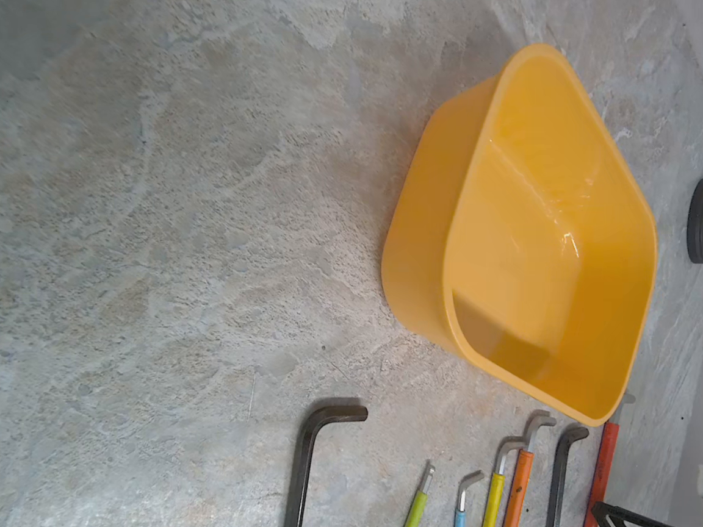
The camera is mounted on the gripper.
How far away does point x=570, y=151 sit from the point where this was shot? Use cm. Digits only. 26.9
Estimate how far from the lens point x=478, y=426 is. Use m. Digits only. 0.301
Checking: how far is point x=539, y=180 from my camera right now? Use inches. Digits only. 11.9
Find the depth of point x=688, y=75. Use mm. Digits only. 503
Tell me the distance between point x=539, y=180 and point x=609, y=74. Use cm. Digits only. 17.1
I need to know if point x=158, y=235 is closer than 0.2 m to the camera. yes
